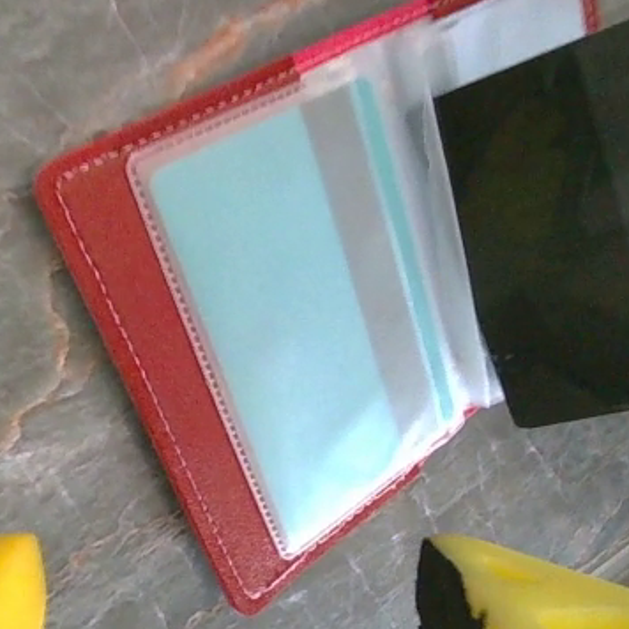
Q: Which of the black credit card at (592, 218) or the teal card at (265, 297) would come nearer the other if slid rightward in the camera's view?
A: the teal card
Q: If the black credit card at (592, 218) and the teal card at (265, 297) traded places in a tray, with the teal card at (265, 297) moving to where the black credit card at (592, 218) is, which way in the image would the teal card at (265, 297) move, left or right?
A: right
